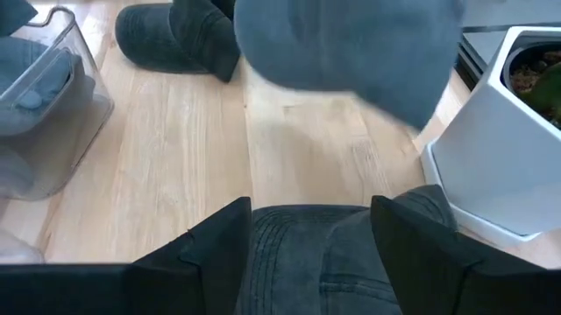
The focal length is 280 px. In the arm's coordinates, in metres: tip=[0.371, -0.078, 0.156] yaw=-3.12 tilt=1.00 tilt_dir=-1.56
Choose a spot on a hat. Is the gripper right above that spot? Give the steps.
Hat: pixel (176, 38)
Going straight down, the gripper lands at: (296, 279)
Gap right in the picture ≈ -0.146 m
Gap up in the picture ≈ 0.288 m
Picture right, in the arm's axes = (cos(yaw), sin(yaw)) = (cos(-3.12), sin(-3.12)) = (-1.000, -0.022)
Picture up, in the arm's axes = (-sin(yaw), cos(yaw)) = (0.022, -1.000)
Move = gap right * picture right + gap up * picture up = -0.146 * (-1.000, -0.022) + 0.288 * (0.022, -1.000) = (0.152, -0.285) m
Goal = tip + move = (0.371, -0.078) + (0.152, -0.285) = (0.523, -0.363) m
Length of the move = sqrt(0.152^2 + (-0.285)^2) = 0.323 m
Lined up (within 0.02 m)? 0.323 >= 0.02, so no
